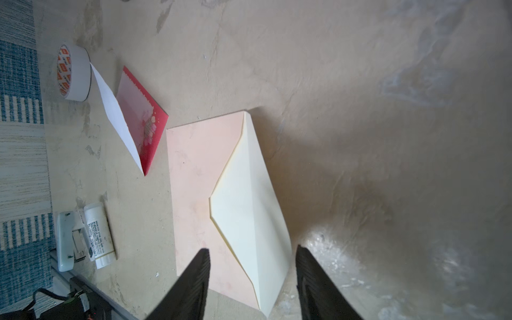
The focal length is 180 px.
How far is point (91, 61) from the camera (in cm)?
30.8
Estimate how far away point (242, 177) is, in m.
0.16
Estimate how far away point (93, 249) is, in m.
0.29
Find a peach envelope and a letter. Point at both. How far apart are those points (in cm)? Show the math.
Peach envelope: at (194, 180), depth ≈ 18.8 cm
Letter: at (130, 111), depth ≈ 24.9 cm
Difference in the image plane ≈ 13.6 cm
Depth difference = 24.9 − 18.8 = 6.1 cm
Distance = √(difference in the image plane² + depth difference²) = √(13.6² + 6.1²) = 14.9 cm
